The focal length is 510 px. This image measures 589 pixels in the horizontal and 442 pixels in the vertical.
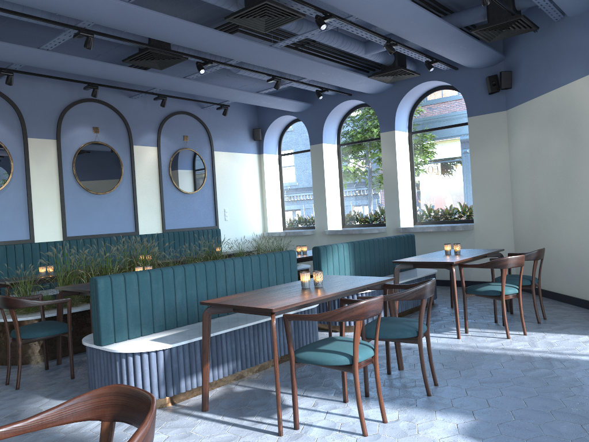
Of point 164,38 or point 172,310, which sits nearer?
point 172,310

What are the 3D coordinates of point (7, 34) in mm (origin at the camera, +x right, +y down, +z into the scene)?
(-3748, -2435, 6654)

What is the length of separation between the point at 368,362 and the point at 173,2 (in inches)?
191

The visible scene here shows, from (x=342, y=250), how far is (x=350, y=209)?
431 cm

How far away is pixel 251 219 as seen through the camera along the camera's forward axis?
35.3 feet

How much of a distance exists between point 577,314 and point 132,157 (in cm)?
695

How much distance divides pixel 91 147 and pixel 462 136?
6.10 m

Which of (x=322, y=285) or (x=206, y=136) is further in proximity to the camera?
(x=206, y=136)

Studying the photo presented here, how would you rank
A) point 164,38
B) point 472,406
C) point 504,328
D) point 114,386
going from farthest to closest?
point 164,38 > point 504,328 > point 472,406 > point 114,386

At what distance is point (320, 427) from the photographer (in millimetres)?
3119

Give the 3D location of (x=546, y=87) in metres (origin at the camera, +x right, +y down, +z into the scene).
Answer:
(3.24, -1.72, 6.56)

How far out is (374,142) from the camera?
9730 millimetres

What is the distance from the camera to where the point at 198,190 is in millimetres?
9712

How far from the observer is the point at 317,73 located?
754 centimetres

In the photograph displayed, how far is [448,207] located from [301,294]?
19.5ft

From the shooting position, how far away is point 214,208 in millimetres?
10031

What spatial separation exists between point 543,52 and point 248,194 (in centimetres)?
611

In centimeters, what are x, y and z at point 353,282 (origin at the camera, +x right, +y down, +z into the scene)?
(46, 48, 400)

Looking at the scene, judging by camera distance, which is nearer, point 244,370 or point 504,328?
point 244,370

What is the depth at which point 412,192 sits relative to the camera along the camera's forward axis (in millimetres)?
9233

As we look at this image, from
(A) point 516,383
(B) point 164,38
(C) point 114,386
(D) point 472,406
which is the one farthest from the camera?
(B) point 164,38

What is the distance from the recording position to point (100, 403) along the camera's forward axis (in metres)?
1.66

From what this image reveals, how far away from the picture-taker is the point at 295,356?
3.12 m
